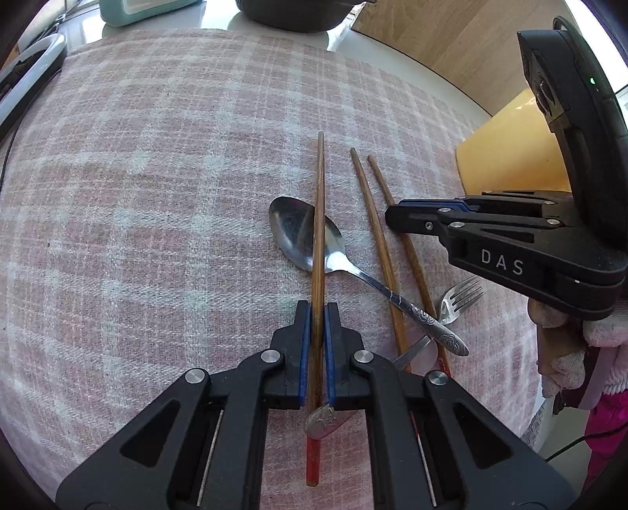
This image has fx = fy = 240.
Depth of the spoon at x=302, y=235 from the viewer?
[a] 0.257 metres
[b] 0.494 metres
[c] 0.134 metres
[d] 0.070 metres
[c]
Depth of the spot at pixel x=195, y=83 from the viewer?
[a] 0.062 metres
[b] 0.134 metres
[b]
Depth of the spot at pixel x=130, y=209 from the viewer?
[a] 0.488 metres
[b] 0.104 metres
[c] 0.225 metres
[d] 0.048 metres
[b]
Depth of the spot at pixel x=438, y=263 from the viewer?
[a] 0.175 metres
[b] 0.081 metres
[a]
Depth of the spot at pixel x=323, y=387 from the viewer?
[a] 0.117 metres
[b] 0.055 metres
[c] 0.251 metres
[a]
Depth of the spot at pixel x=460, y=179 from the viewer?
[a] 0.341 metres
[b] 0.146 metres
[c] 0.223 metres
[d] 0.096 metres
[c]
